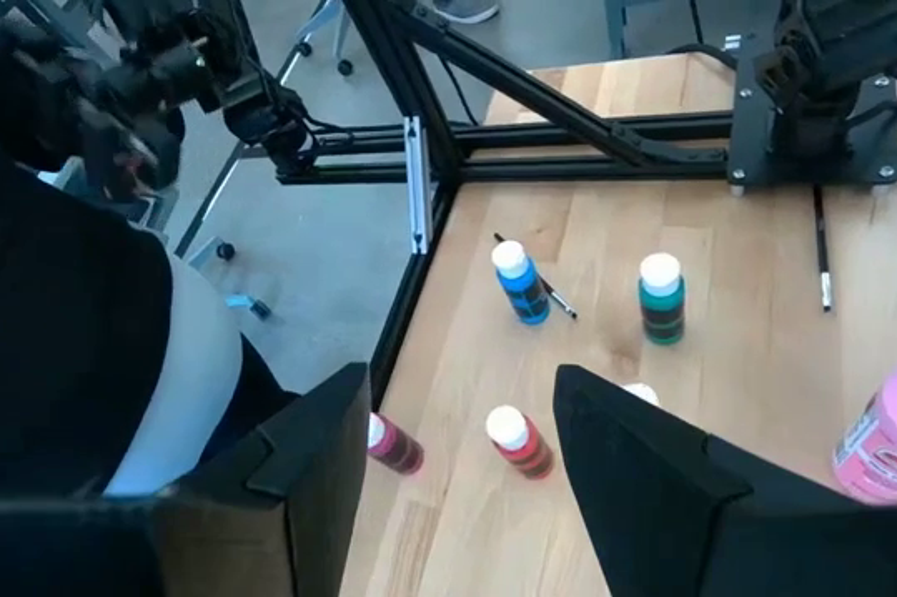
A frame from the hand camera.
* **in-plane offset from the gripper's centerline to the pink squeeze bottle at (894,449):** right 24 centimeters, down 12 centimeters
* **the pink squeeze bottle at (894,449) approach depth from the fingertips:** 14 centimeters
